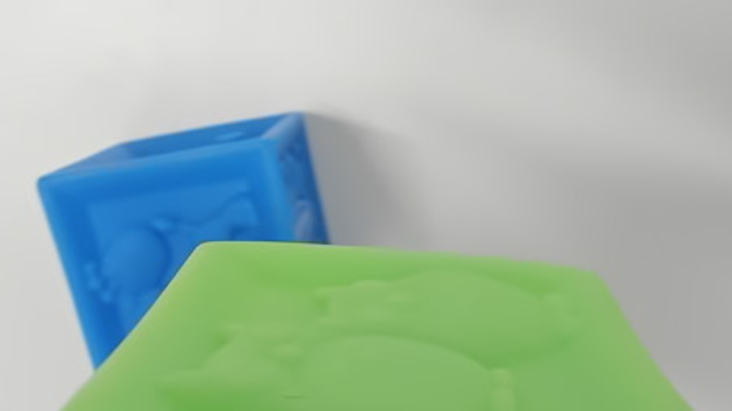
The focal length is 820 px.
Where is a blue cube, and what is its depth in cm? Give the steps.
Pixel: (131, 209)
Edge pixels: (65, 268), (317, 189)
Size in pixels = √((317 − 65)² + (268 − 189)²) = 264 px
True size ≈ 6.6 cm
Distance = focal length × true size / size in pixels = 820 × 6.6 / 264 = 20.5 cm
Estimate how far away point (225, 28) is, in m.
0.223
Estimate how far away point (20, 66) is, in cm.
22.7
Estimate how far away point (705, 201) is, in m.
0.234
